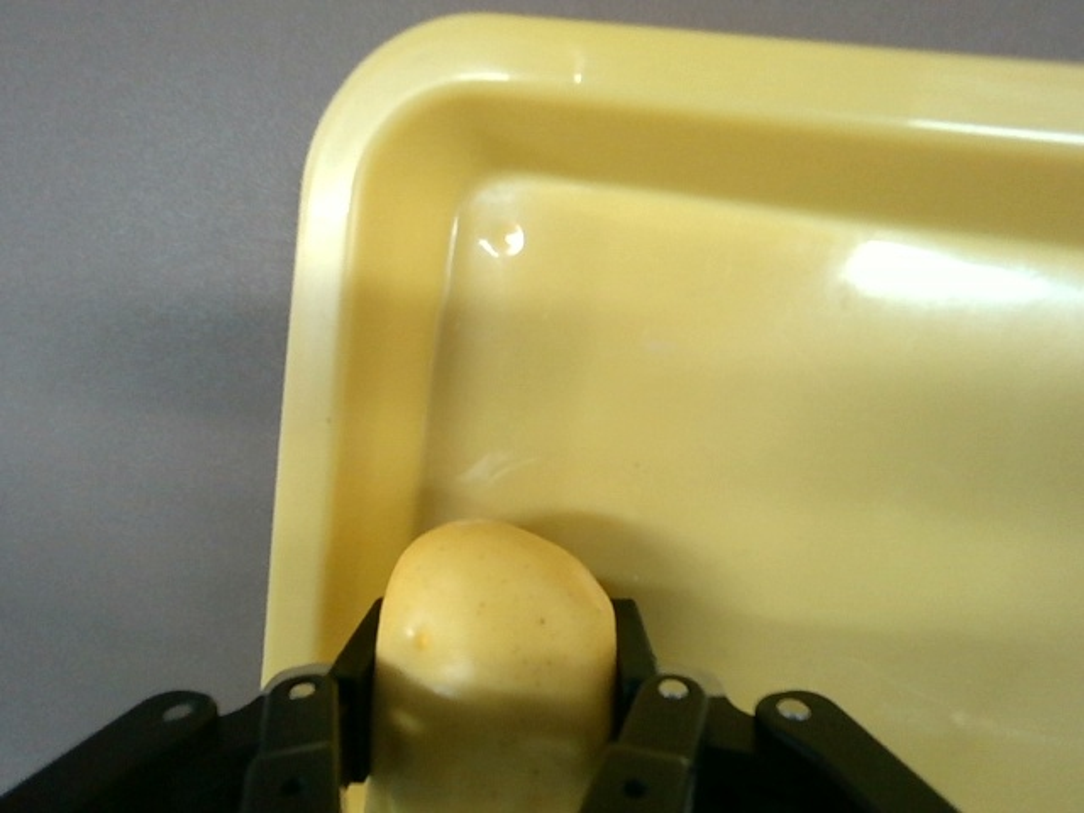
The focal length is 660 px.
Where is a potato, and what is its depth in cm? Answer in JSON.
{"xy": [495, 639], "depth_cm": 12.4}
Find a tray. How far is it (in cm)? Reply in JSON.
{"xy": [708, 309], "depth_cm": 16.3}
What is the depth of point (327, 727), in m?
0.10
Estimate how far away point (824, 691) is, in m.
0.17
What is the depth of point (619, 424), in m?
0.17
